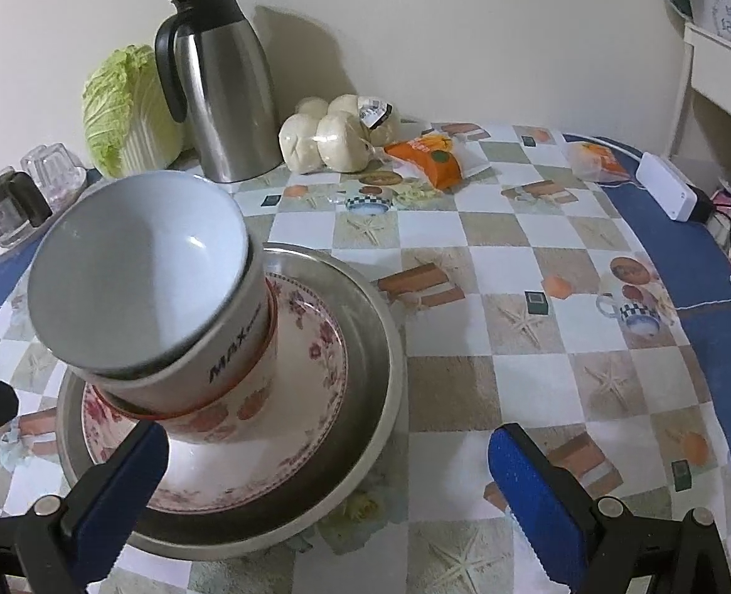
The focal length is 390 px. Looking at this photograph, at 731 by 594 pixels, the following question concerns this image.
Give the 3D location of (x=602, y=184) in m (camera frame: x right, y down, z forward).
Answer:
(0.338, -0.159, 0.454)

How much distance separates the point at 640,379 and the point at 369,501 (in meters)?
0.241

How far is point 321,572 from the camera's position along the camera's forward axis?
0.605ft

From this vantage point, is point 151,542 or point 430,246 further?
point 430,246

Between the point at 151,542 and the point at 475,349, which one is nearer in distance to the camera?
the point at 151,542

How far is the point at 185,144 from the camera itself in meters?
0.564

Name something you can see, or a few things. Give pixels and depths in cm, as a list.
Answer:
- floral plate (319, 364): 24.0 cm
- patterned bowl (218, 421): 16.9 cm
- metal basin (375, 320): 24.0 cm

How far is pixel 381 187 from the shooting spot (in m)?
0.450

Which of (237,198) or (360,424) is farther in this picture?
(237,198)

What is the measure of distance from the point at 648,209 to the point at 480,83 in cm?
31.3

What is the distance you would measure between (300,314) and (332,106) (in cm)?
35.9

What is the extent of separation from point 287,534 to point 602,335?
11.44 inches

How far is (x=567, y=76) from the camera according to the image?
0.493m

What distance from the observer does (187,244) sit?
0.178 metres

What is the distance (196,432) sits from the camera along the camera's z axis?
168 millimetres

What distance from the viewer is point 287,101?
1.797 feet

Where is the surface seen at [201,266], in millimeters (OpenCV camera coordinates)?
(-77, -15, 170)

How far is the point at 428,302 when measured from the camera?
32.6 centimetres
